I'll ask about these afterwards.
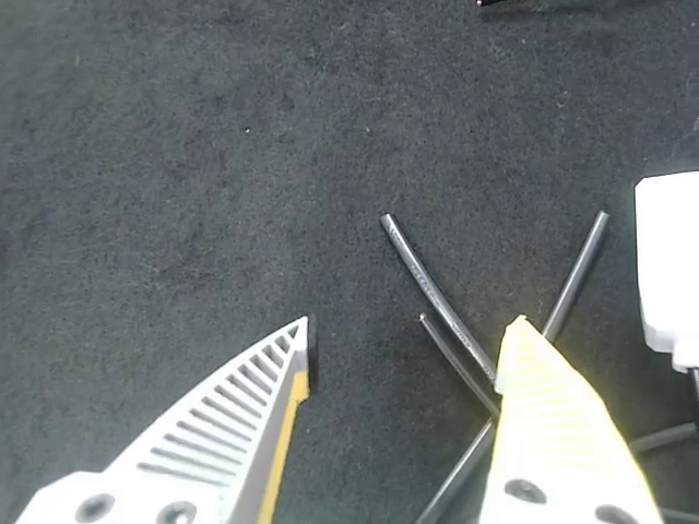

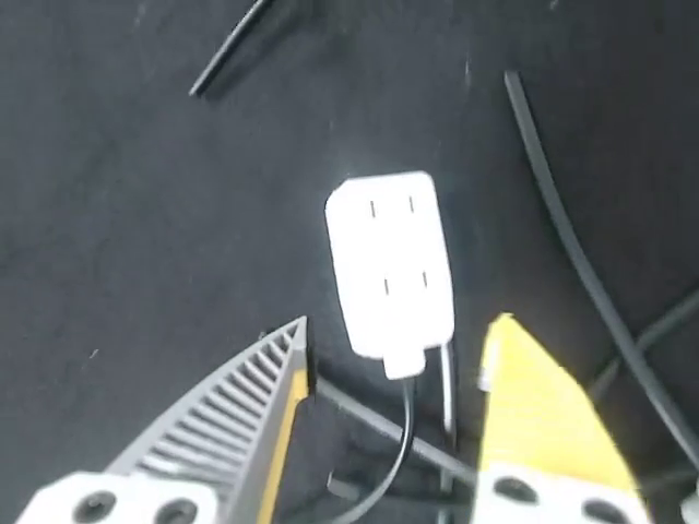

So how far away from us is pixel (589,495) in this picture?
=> 7.2 centimeters
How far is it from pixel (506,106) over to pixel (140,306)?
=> 13.9 centimeters
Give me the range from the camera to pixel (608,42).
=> 14.8 centimeters
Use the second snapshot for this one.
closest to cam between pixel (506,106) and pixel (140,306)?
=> Pixel (506,106)
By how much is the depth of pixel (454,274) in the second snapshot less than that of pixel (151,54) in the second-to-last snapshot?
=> 3.9 centimeters
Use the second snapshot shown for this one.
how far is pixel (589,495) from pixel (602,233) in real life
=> 9.8 centimeters
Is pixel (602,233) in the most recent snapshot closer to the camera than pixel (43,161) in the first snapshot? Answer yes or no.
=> Yes
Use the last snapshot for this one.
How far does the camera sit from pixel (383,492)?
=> 16.4 centimeters
